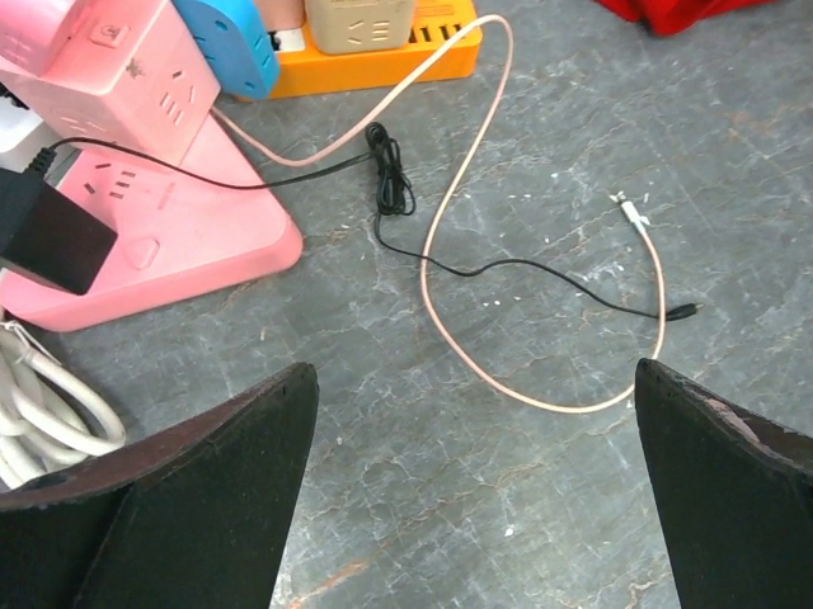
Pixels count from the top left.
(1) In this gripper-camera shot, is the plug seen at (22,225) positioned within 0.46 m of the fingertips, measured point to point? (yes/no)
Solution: Yes
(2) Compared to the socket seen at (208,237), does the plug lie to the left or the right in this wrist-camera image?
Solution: left
